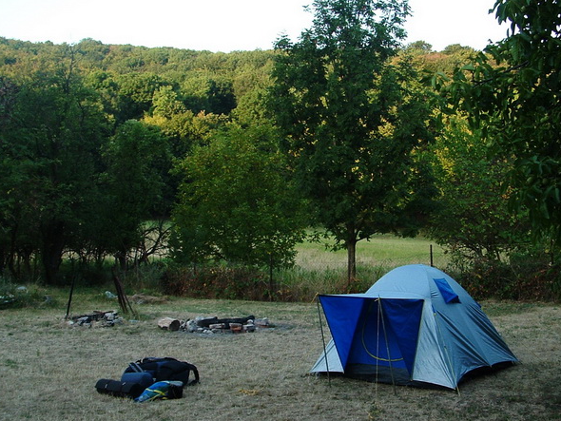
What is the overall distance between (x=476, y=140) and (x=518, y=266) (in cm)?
437

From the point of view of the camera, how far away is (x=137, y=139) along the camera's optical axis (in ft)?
69.7

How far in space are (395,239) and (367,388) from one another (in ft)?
96.2

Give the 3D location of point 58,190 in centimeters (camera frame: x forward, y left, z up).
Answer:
(2034, 717, 64)

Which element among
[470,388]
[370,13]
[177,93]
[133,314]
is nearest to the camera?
[470,388]

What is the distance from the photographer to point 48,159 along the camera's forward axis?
20917mm

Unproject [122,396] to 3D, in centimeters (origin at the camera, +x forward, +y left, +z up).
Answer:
(790, 200, -236)

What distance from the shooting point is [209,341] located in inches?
468

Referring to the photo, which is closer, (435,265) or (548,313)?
(548,313)

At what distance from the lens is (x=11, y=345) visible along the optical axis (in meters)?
11.2

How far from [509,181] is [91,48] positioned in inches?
2438

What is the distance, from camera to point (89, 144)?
21549mm

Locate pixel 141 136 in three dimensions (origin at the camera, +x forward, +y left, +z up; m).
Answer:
(21.42, 4.75, 2.53)

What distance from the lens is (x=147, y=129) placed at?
22.1 metres

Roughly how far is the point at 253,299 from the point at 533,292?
308 inches

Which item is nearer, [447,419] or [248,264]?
[447,419]

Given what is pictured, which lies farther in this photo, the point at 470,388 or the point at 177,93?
the point at 177,93

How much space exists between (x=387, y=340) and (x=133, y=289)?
41.0 feet

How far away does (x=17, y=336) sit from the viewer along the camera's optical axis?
12.1 meters

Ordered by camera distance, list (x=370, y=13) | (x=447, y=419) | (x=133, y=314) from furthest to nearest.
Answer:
(x=370, y=13) > (x=133, y=314) > (x=447, y=419)

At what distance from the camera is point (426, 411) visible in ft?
24.0

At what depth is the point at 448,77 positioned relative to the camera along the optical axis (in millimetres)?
5159

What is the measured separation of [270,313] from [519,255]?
704cm
